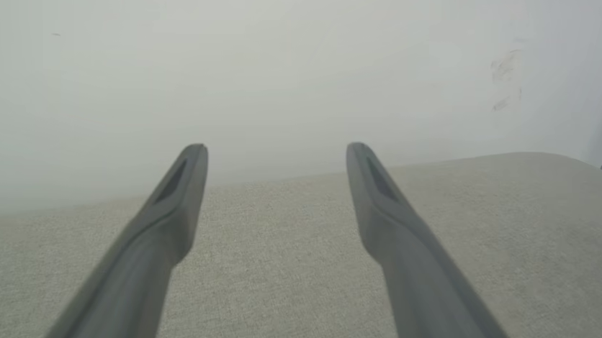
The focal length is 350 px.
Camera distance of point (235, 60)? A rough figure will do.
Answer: Maybe 54cm.
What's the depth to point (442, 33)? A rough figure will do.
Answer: 65cm, roughly.
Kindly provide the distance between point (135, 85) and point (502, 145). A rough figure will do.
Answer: Estimated: 81cm.
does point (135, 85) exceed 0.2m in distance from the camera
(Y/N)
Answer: Y
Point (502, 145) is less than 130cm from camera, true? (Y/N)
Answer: Y
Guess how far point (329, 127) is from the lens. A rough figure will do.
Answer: Depth: 66cm.
